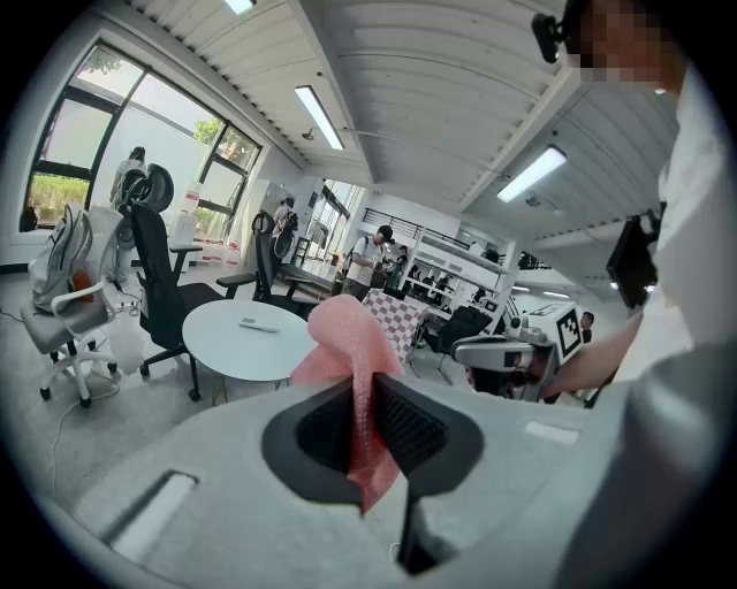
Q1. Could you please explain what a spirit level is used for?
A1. A spirit level is used to check whether a surface is perfectly horizontal or vertical.

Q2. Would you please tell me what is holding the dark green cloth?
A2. The cloth is actually pink rather than dark green, and it is held between the gripper's black jaws.

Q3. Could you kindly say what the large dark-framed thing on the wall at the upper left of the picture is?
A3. It is a large window with several glass panes.

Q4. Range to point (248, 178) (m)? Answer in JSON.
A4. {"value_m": 2.73}

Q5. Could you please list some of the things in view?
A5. Office chairs, round table, people, shelves, ceiling lights

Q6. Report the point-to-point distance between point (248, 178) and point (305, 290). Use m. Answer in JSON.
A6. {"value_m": 2.59}

